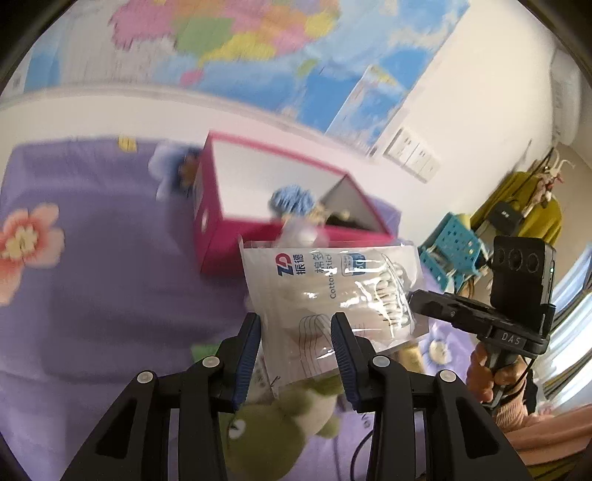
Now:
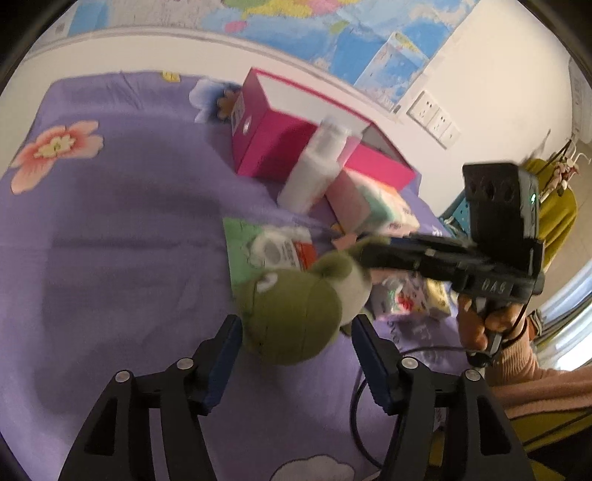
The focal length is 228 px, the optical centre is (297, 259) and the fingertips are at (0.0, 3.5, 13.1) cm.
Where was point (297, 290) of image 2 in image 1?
[264, 434]
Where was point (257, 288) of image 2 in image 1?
[229, 434]
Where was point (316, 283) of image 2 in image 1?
[281, 423]
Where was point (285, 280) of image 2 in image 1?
[252, 425]
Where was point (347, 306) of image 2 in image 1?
[311, 432]
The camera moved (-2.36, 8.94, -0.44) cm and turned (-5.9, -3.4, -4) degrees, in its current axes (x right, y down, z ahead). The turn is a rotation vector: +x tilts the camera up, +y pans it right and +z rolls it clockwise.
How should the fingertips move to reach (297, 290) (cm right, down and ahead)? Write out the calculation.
Match in image 1: (264, 434)
Lens distortion: too large to triangulate
Depth by eye ≈ 13.6 cm
Right of the camera = (x − centre x) × depth ÷ focal length = (297 − 297) × 13.6 ÷ 228 = 0.0 cm
Down from the camera = (y − centre y) × depth ÷ focal length = (290 − 259) × 13.6 ÷ 228 = 1.8 cm
From the fingertips = (right, down, depth) − fingertips = (0.0, 1.8, 13.6) − (0.0, 3.5, 13.1) = (0.0, -1.7, 0.5) cm
Is that point where the fingertips would close? maybe
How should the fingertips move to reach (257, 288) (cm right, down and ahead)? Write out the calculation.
Match in image 1: (229, 434)
Lens distortion: too large to triangulate
Depth by eye ≈ 13.8 cm
Right of the camera = (x − centre x) × depth ÷ focal length = (257 − 297) × 13.8 ÷ 228 = -2.4 cm
Down from the camera = (y − centre y) × depth ÷ focal length = (288 − 259) × 13.8 ÷ 228 = 1.8 cm
From the fingertips = (right, down, depth) − fingertips = (-2.4, 1.8, 13.8) − (0.0, 3.5, 13.1) = (-2.4, -1.7, 0.7) cm
Is that point where the fingertips would close? maybe
